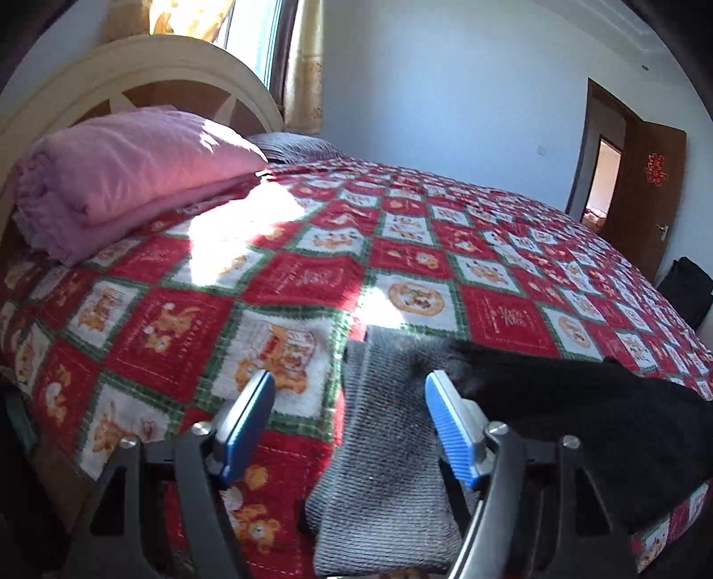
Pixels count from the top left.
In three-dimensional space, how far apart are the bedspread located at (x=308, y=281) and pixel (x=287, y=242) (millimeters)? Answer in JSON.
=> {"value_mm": 87}
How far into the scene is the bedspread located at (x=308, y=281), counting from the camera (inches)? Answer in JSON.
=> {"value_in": 9.4}
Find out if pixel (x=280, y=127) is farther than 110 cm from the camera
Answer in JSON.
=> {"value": true}
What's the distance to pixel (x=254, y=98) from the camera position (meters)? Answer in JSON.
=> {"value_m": 1.000}
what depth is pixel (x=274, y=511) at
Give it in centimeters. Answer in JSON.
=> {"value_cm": 10.6}
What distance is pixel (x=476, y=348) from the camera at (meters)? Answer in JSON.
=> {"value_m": 0.157}
